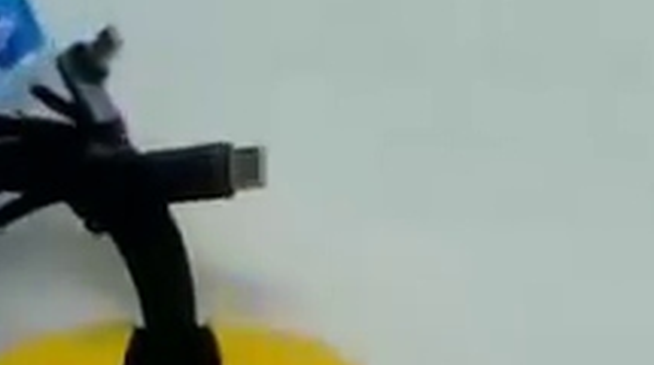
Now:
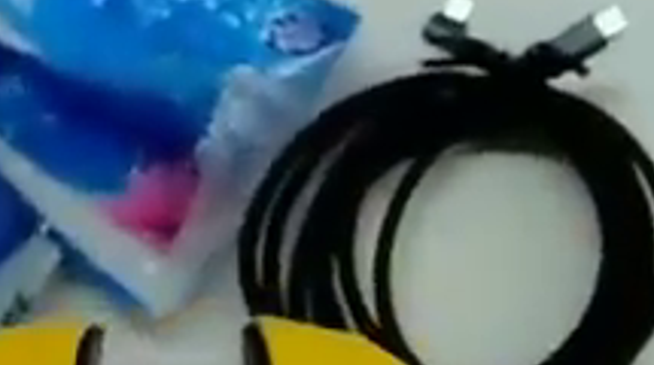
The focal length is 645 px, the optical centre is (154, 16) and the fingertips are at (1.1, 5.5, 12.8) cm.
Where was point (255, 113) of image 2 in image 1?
out of view
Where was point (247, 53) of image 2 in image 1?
out of view
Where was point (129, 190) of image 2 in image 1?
out of view
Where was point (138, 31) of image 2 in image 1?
out of view
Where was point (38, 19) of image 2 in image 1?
out of view
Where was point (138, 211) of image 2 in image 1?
out of view
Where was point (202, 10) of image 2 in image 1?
out of view
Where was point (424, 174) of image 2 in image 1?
[22, 213]
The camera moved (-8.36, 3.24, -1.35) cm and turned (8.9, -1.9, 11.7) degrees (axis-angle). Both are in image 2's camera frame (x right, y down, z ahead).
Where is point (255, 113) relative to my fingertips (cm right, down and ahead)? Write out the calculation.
In image 1: out of view, so can't triangulate
Depth ≈ 15.4 cm
Right of the camera = (x − centre x) × depth ÷ focal length = (255 − 154) × 15.4 ÷ 645 = 2.4 cm
Down from the camera = (y − centre y) × depth ÷ focal length = (113 − 16) × 15.4 ÷ 645 = 2.3 cm
From the fingertips = (right, down, depth) − fingertips = (2.4, 2.3, 15.4) − (1.1, 5.5, 12.8) = (1.3, -3.2, 2.6) cm
If I closed now, would that point be between the fingertips? no
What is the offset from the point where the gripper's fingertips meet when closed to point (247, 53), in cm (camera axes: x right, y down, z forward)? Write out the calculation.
In image 1: out of view, so can't triangulate
Depth ≈ 19.2 cm
Right of the camera = (x − centre x) × depth ÷ focal length = (247 − 154) × 19.2 ÷ 645 = 2.8 cm
Down from the camera = (y − centre y) × depth ÷ focal length = (53 − 16) × 19.2 ÷ 645 = 1.1 cm
From the fingertips = (right, down, depth) − fingertips = (2.8, 1.1, 19.2) − (1.1, 5.5, 12.8) = (1.7, -4.4, 6.4) cm
If I closed now, would that point be between the fingertips? no
